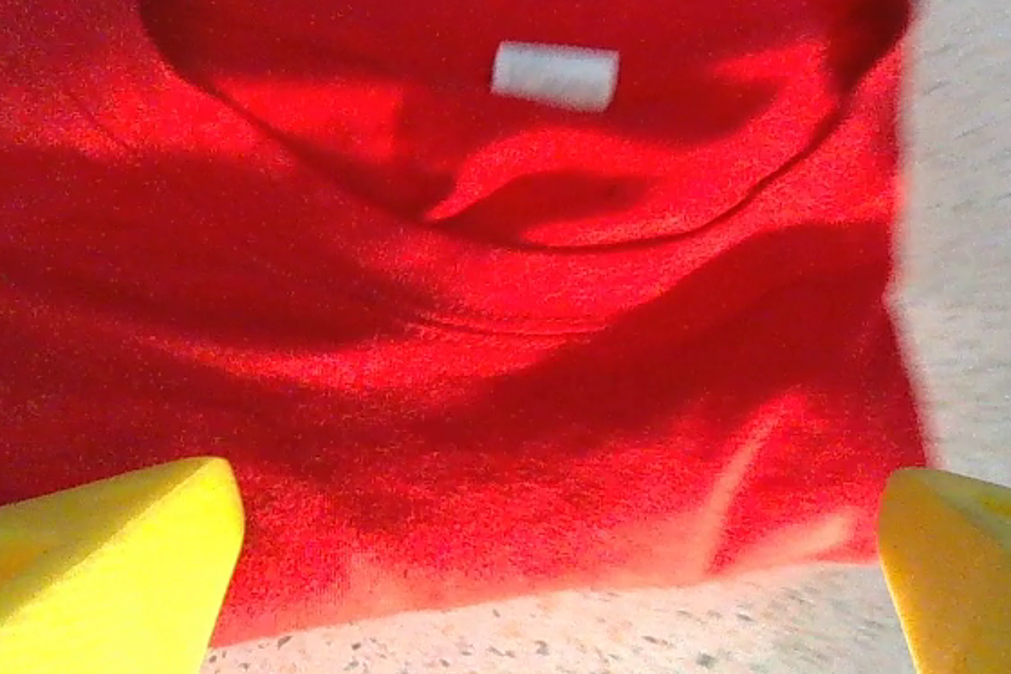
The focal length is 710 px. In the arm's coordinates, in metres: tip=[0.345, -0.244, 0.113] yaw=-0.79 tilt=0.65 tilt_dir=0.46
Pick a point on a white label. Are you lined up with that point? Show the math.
White label: at (555, 74)
Where the gripper would land, going straight down: (498, 447)
Error right in the picture ≈ 0.010 m
Error up in the picture ≈ 0.078 m
Picture right, in the arm's axes = (cos(yaw), sin(yaw)) = (cos(-0.79), sin(-0.79)) = (0.704, -0.710)
Picture up, in the arm's axes = (-sin(yaw), cos(yaw)) = (0.710, 0.704)
Move = error right × picture right + error up × picture up = 0.010 × (0.704, -0.710) + 0.078 × (0.710, 0.704) = (0.062, 0.048) m
Target = tip + move = (0.345, -0.244) + (0.062, 0.048) = (0.407, -0.196) m
Length of the move = √(0.062² + 0.048²) = 0.078 m
Lined up (within 0.02 m)? 0.078 ≥ 0.02, so no
